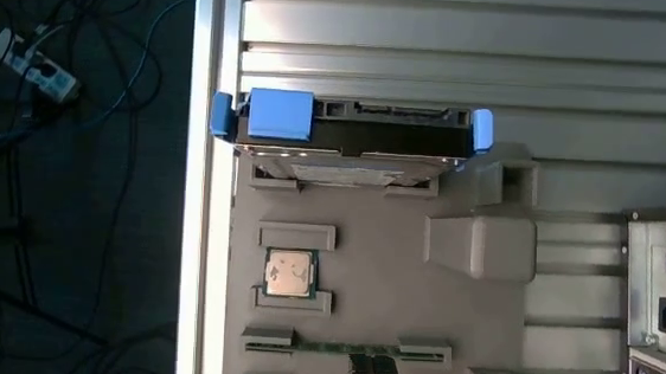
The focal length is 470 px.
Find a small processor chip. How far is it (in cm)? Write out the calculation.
Pixel: (288, 273)
Edges: (264, 271), (313, 275)
Size in the image = sqrt((313 - 264)^2 + (275 - 271)^2) = 49 px
Physical size: about 3.5 cm
Depth = focal length * physical size / size in the image = 470 * 3.5 / 49 = 33.6 cm
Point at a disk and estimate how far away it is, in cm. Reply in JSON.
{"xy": [348, 136], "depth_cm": 20.0}
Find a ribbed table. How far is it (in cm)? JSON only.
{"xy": [455, 13], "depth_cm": 36.0}
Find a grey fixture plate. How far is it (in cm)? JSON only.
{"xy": [493, 308], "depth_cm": 34.6}
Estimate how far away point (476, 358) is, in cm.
34.4
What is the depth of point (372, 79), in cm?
35.7
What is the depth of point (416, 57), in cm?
35.8
